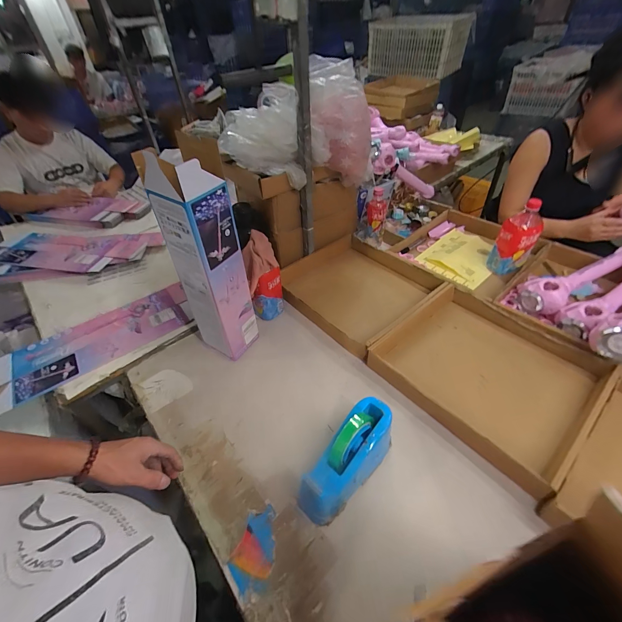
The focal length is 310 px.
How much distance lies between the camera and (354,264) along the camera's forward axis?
3.371ft

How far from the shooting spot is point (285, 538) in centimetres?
49.6

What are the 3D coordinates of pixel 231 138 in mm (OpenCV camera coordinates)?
(-183, -397, 687)

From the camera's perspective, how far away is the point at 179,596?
30.2 cm

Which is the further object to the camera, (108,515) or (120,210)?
(120,210)

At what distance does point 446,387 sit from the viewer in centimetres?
68.6

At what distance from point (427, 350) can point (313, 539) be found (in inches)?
18.15

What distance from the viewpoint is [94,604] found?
0.692 feet

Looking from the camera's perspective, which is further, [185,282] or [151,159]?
[185,282]

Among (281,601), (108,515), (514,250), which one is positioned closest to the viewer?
(108,515)

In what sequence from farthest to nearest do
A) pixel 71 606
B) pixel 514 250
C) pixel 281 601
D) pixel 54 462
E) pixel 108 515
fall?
pixel 514 250 > pixel 281 601 > pixel 54 462 > pixel 108 515 > pixel 71 606

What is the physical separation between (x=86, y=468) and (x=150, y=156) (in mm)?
451

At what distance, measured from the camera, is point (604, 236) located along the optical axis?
91.8 centimetres

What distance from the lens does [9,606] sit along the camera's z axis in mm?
174

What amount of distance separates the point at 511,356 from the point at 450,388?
16.9 cm

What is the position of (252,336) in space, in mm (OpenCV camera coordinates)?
(-149, 63, 769)

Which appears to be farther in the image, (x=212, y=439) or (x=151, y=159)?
(x=212, y=439)

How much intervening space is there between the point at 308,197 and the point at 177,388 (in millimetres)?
598

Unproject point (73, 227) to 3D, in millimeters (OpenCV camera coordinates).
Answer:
(-1104, -389, 1384)

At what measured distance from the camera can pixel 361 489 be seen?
54.5cm

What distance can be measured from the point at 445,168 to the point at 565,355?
3.677 ft

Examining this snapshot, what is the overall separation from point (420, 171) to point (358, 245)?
67.1 cm

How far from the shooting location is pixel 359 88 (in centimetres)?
77.5
